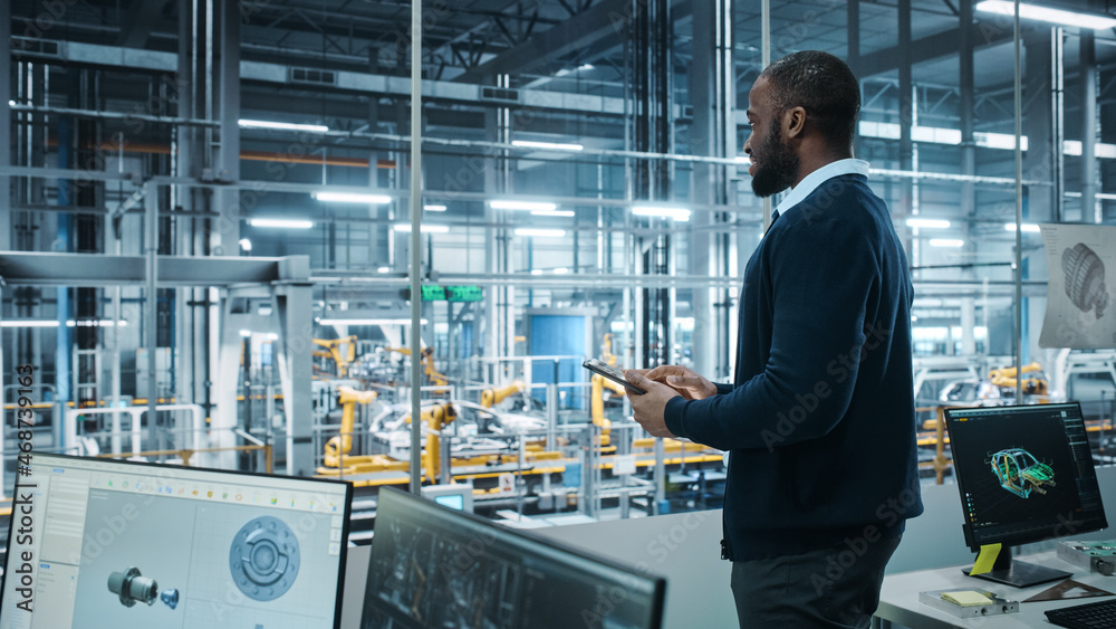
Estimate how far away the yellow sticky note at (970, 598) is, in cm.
200.2
